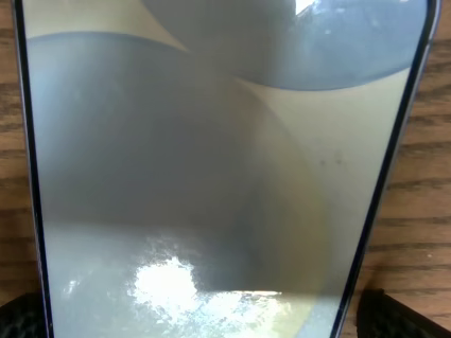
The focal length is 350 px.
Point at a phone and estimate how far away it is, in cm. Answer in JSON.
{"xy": [218, 107], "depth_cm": 7.2}
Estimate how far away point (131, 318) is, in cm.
9.3
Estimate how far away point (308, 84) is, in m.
0.070
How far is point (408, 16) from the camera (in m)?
0.066
